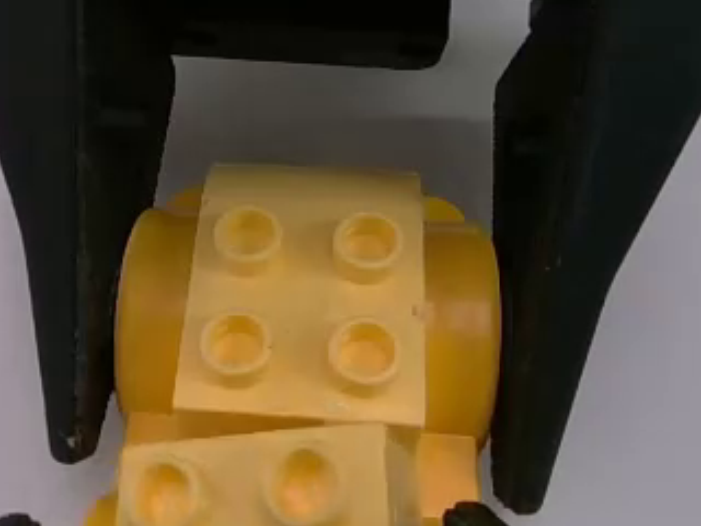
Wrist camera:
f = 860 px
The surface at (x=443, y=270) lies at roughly 12.3 centimetres from the camera.
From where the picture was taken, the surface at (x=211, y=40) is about 14.5 centimetres away.
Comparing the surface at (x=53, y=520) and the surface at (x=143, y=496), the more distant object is the surface at (x=53, y=520).
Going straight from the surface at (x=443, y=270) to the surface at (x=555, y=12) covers 3.9 centimetres.
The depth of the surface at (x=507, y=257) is 13.0 centimetres.
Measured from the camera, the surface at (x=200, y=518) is 9.2 centimetres away.
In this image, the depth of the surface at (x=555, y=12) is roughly 12.2 centimetres.
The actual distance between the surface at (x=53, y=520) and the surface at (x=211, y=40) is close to 8.5 centimetres.
